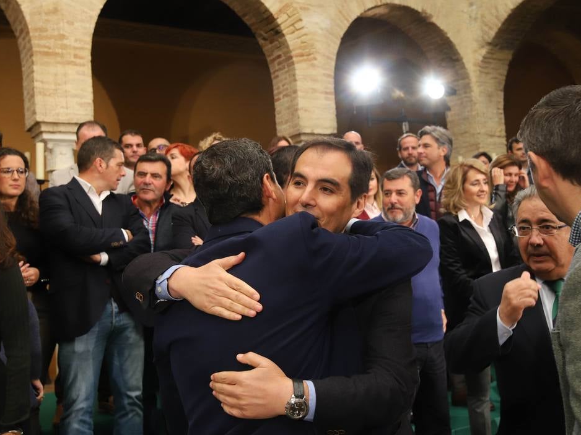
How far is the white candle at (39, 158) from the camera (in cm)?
612.5
